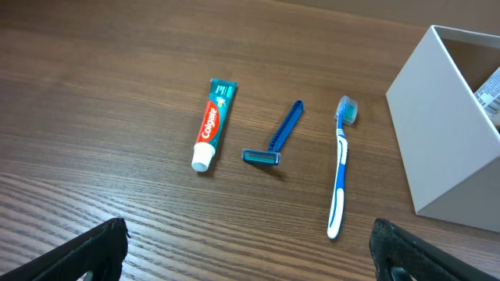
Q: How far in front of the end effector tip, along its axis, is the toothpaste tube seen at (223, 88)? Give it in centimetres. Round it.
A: About 25cm
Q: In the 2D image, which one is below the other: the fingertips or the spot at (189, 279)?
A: The spot at (189, 279)
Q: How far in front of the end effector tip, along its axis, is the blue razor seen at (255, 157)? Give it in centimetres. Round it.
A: About 15cm
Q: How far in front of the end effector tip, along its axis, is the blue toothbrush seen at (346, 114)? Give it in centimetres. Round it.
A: About 22cm
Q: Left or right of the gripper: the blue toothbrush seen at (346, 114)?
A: Right
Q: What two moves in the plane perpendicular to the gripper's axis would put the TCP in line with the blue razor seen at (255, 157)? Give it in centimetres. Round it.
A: 1cm right, then 6cm down
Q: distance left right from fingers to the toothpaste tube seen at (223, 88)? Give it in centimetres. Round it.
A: 4cm left
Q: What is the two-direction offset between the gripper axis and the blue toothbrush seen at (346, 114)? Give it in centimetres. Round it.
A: 12cm right, then 4cm down
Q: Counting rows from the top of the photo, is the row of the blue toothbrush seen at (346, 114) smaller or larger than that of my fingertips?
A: Smaller
